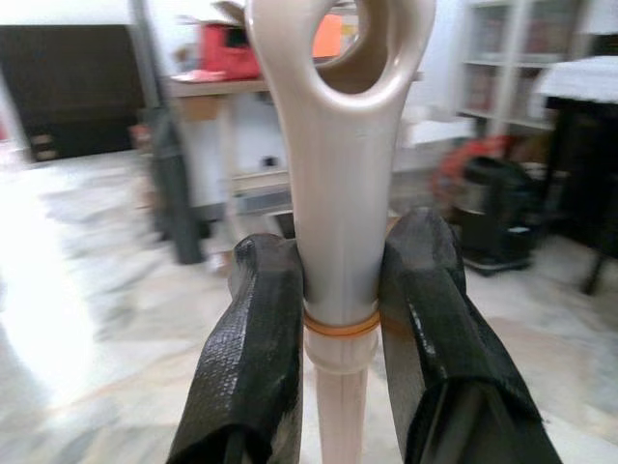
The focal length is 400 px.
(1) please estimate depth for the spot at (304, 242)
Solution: Approx. 8.8 centimeters
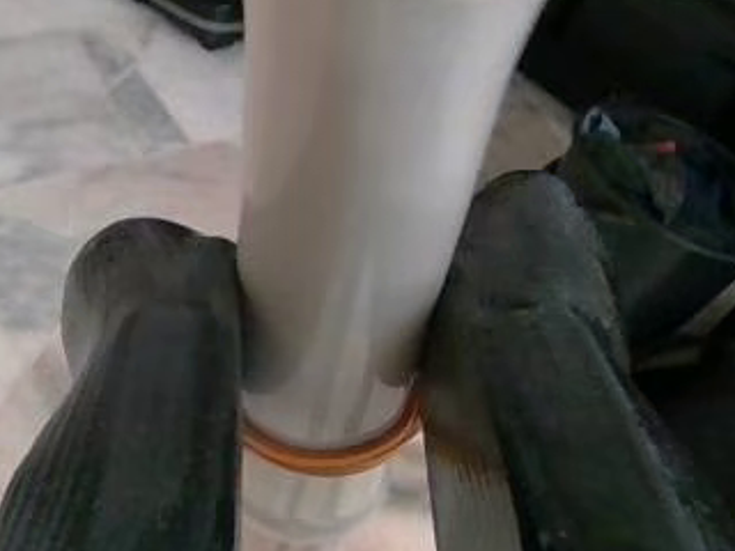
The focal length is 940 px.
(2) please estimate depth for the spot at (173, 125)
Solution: Approx. 135.5 centimeters
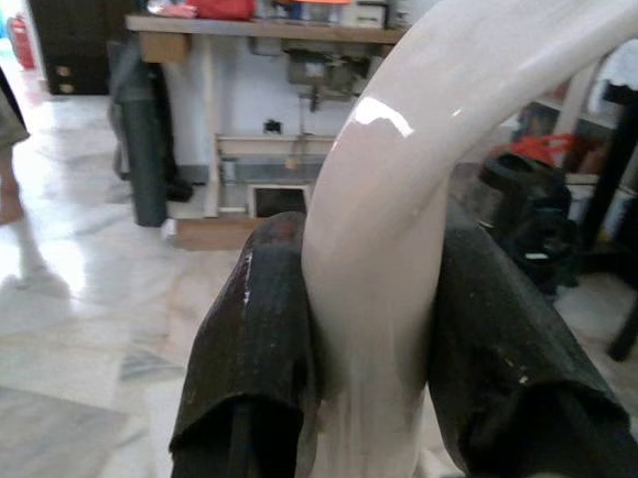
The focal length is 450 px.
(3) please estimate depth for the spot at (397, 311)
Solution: Approx. 6.5 centimeters
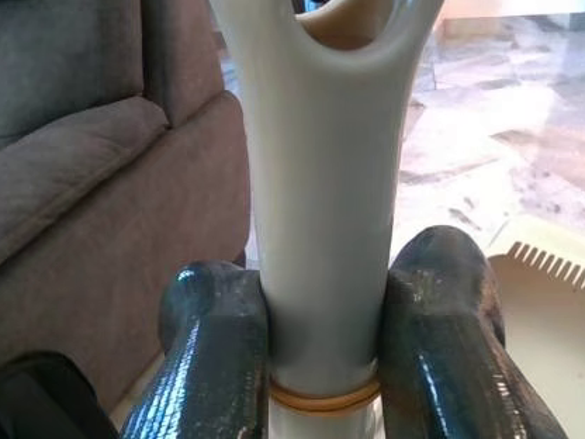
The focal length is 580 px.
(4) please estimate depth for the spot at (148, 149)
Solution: Approx. 96.4 centimeters
